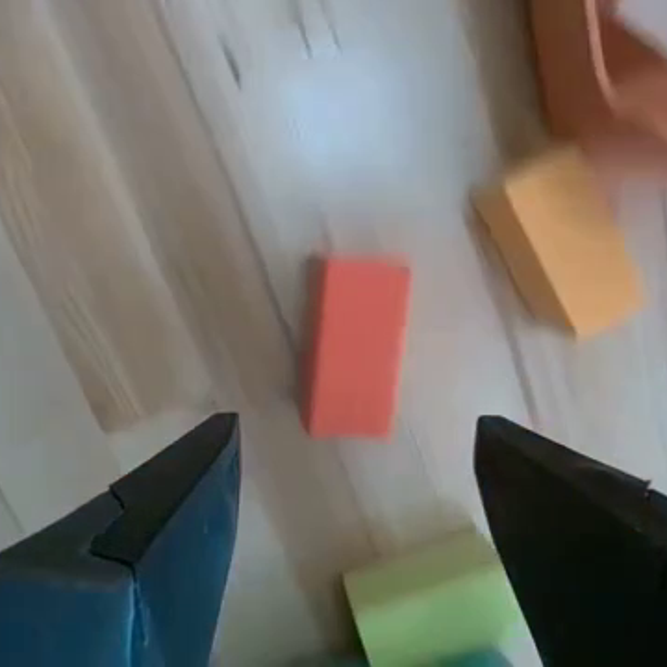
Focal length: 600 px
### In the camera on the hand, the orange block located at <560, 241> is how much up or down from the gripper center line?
Up by 1.5cm.

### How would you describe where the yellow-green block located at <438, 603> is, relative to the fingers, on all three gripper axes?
Right by 3.8cm / down by 11.2cm / forward by 7.4cm.

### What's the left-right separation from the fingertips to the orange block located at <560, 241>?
Right by 7.3cm.

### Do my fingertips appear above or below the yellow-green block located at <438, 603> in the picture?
Above.

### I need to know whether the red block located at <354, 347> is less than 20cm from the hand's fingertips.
Yes.

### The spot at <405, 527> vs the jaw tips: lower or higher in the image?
Lower.

